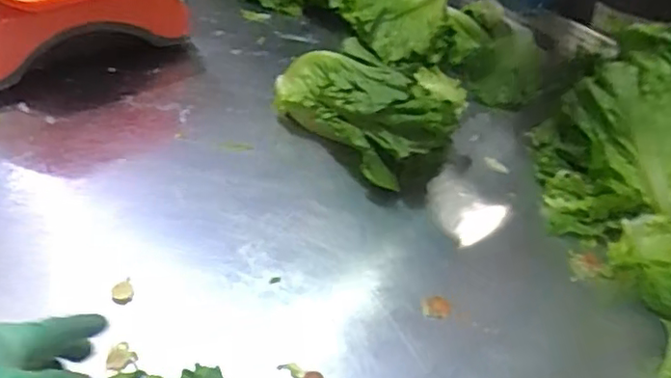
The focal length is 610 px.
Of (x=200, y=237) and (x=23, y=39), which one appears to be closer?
(x=200, y=237)

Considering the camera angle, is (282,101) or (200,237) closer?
(200,237)

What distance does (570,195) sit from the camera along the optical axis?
0.67m

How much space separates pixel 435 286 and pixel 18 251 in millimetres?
379

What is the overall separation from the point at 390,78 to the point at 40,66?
1.350 feet

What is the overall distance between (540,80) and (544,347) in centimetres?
42.3

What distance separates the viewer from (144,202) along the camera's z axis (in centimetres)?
60.8

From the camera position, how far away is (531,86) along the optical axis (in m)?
0.82

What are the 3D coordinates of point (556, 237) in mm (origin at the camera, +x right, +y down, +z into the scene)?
(230, 51, 636)

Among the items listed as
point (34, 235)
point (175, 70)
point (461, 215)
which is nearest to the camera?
point (34, 235)

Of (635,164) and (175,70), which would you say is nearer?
(635,164)

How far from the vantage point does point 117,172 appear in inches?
25.32

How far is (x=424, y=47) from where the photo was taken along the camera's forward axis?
842mm

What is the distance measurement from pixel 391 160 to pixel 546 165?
18.1 centimetres

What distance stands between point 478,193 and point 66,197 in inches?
17.07

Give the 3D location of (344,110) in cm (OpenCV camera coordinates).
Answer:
(1.0, -8.7, 67.5)

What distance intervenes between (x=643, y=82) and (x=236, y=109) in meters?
0.46

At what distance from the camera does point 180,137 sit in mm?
691

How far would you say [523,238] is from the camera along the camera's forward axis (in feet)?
2.09

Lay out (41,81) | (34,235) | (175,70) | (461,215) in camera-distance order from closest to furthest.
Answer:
(34,235) < (461,215) < (41,81) < (175,70)

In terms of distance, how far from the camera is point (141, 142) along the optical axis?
681mm

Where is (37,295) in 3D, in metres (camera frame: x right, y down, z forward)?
(-0.251, 0.090, 0.515)

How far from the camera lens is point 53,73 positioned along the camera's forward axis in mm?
735
